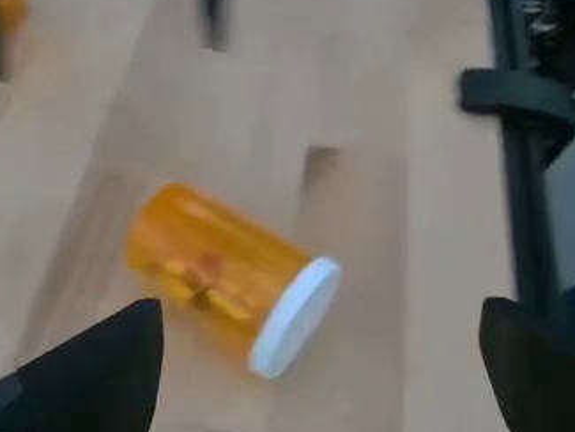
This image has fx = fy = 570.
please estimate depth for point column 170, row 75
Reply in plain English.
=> 27.9 centimeters.
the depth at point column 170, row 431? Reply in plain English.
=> The camera is 19.1 centimeters from point column 170, row 431.
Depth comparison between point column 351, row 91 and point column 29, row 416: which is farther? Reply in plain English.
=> Point column 351, row 91 is farther.
